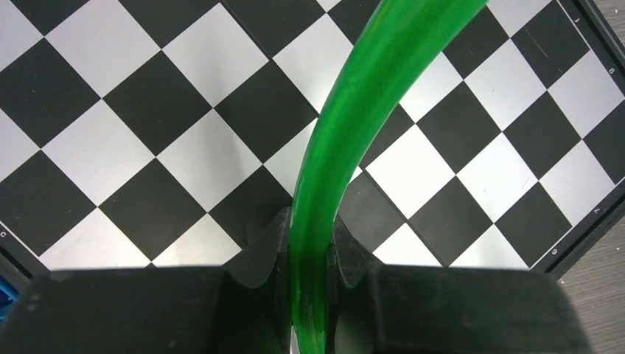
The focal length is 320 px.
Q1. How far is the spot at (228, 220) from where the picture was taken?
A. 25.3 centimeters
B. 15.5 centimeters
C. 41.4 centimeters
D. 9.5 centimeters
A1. B

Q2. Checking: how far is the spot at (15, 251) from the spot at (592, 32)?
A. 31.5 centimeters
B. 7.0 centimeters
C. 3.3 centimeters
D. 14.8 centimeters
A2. A

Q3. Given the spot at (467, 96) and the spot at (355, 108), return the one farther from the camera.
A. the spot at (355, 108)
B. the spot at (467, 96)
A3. B

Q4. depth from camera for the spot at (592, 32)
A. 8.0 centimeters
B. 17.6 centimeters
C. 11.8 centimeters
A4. B

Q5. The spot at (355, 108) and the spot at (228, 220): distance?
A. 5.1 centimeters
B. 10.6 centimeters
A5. B

